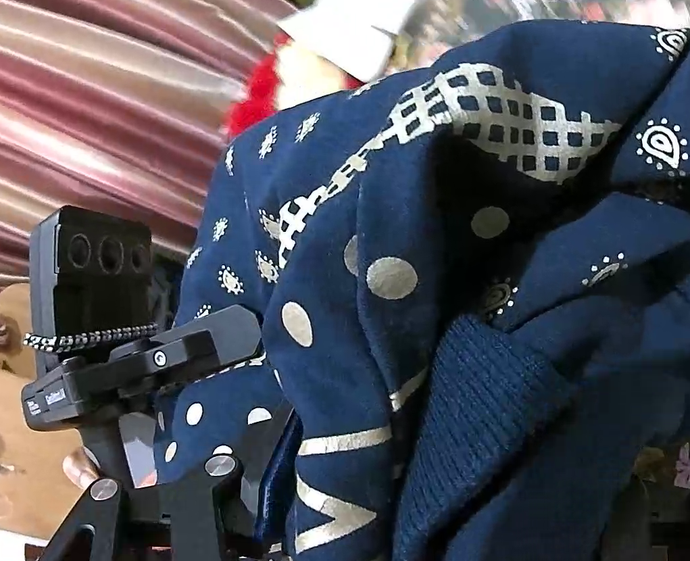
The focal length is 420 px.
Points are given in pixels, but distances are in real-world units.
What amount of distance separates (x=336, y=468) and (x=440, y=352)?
0.096ft

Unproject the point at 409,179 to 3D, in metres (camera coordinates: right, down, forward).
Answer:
(0.010, -0.017, 0.066)

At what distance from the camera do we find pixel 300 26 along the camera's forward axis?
19.08 inches

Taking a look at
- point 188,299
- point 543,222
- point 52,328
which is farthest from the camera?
point 52,328

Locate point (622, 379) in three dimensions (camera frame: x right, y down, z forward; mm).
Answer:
(51, 19, 63)

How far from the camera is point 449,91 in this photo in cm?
6.7

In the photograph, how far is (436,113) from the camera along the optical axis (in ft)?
0.22

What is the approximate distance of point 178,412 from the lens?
13.1 cm

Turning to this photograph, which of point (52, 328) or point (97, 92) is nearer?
point (52, 328)

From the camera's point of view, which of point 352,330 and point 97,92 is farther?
point 97,92

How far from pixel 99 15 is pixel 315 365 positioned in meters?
1.88

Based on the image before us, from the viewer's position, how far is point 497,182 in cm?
7.5

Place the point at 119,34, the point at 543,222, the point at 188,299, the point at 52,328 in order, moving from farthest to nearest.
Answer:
the point at 119,34
the point at 52,328
the point at 188,299
the point at 543,222

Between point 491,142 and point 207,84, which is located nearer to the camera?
point 491,142

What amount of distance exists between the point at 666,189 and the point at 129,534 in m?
0.14

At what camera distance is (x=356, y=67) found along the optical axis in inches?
17.03

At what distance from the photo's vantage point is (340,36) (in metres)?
0.46

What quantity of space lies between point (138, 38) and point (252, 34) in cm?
48.8

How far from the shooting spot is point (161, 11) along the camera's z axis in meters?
1.32

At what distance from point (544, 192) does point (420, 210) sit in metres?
0.03

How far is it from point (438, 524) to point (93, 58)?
181.7cm

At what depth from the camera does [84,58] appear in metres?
1.23

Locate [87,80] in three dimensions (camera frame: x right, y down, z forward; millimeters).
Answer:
(-1037, -751, 1253)
